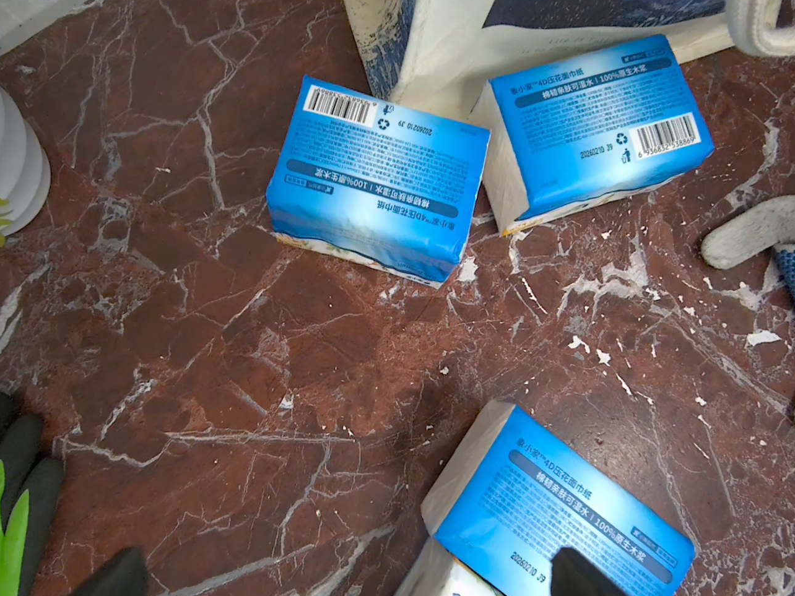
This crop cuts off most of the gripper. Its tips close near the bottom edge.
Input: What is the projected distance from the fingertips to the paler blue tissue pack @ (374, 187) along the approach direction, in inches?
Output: It's 8 in.
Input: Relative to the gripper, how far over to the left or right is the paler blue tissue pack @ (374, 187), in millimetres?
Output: From here, 14 mm right.
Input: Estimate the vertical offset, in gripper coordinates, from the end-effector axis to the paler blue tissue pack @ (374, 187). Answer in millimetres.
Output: It's 47 mm up.
